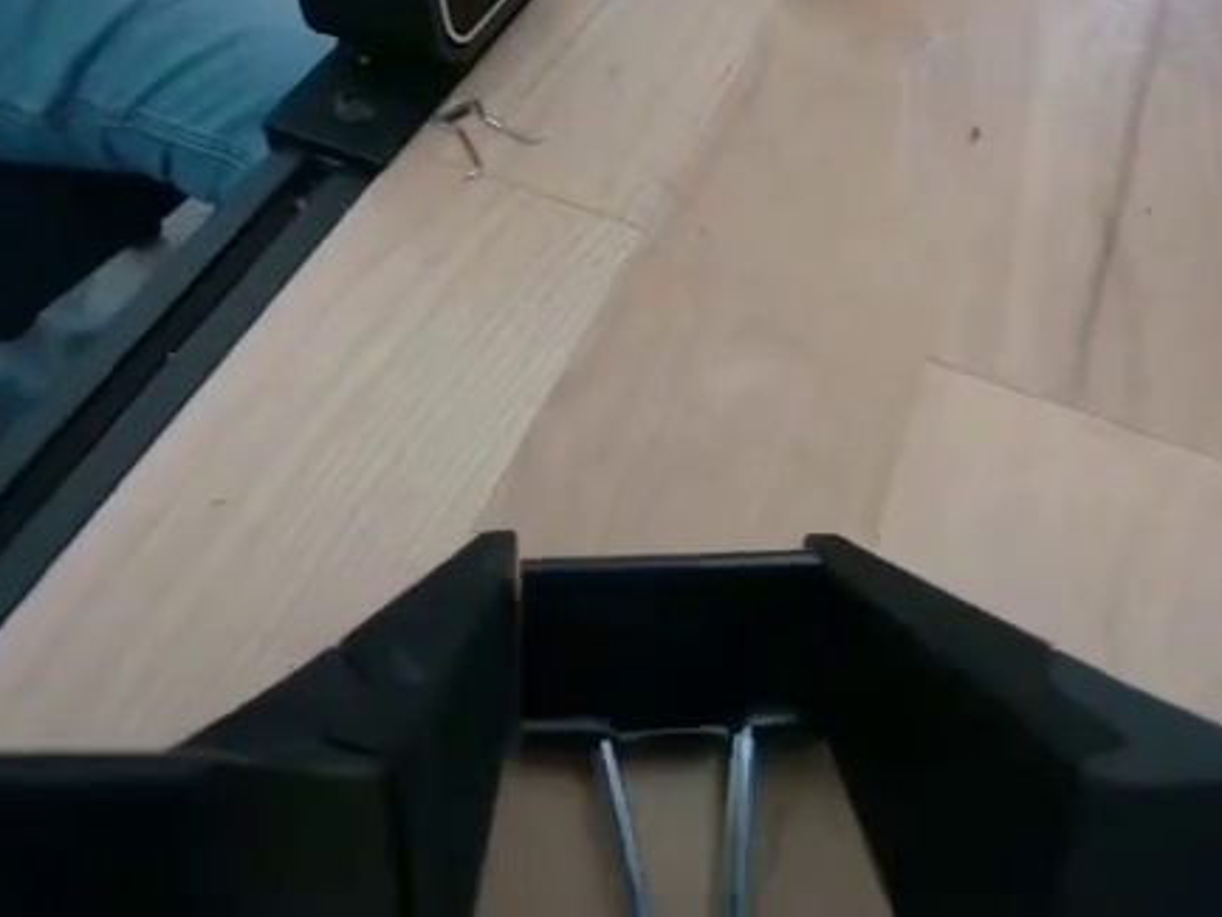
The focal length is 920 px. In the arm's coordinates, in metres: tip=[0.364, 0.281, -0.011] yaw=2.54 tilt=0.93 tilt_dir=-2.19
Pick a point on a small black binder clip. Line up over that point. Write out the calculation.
Small black binder clip: at (670, 641)
Spot straight below the gripper: (656, 566)
Error right in the picture ≈ 0.001 m
Error up in the picture ≈ -0.012 m
Picture right, in the arm's axes = (cos(yaw), sin(yaw)) = (cos(2.54), sin(2.54)) = (-0.824, 0.566)
Picture up, in the arm's axes = (-sin(yaw), cos(yaw)) = (-0.566, -0.824)
Move = error right × picture right + error up × picture up = 0.001 × (-0.824, 0.566) + (-0.012) × (-0.566, -0.824) = (0.006, 0.010) m
Goal = tip + move = (0.364, 0.281) + (0.006, 0.010) = (0.370, 0.291) m
Distance to move = √(0.006² + 0.010²) = 0.012 m
Lined up before the move (within 0.02 m)? 0.012 < 0.02, so yes
